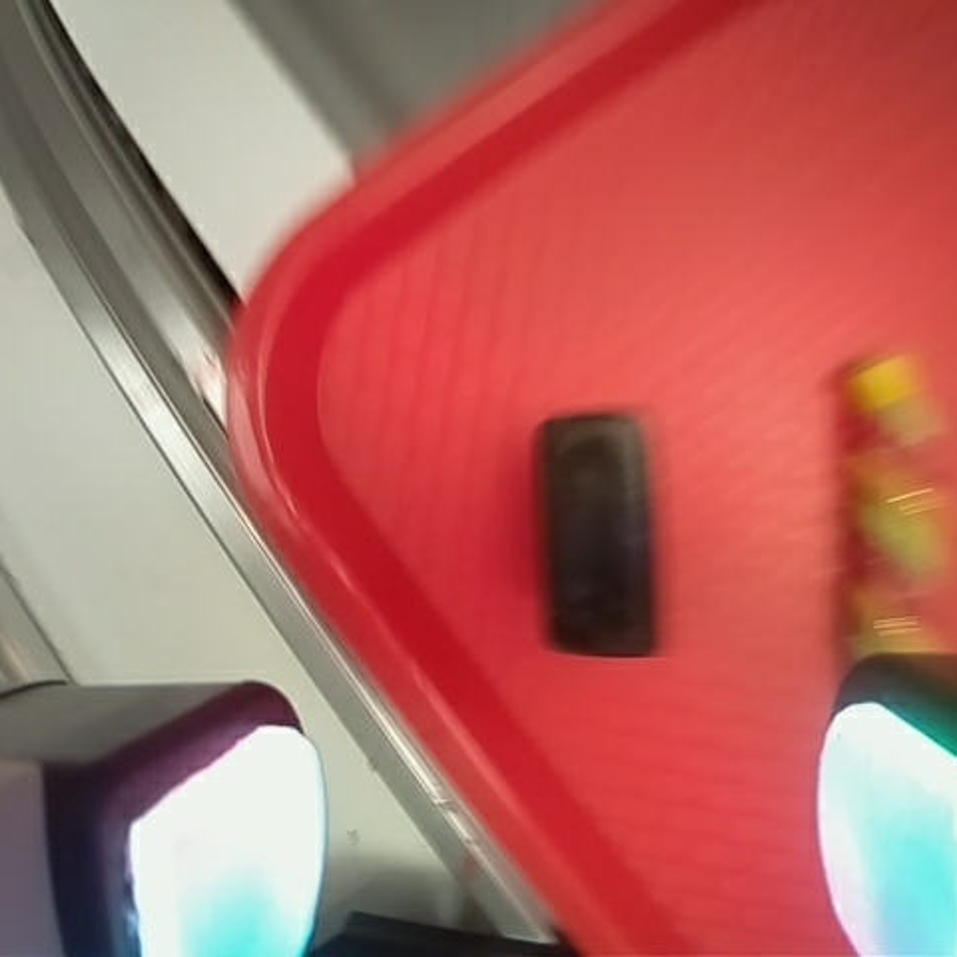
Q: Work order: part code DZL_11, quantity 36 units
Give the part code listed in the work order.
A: DZL_11
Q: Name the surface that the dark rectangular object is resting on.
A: A red tray
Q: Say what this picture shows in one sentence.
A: A gripper's two fingers reach over a red tray holding a dark rectangular object and a colourful yellow-and-red item.
Q: Is the breadth of the box at pixel 599,531 smaller than 5.9 centimeters?
A: yep
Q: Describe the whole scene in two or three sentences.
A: A red tray with a raised rim and rounded corner fills much of the blurry view, with a dark rectangular object and a partly cut-off yellow, green and red item on it. To the left are pale panels and metal rails. Two gripper fingers with bright white and turquoise pads show at the bottom corners.
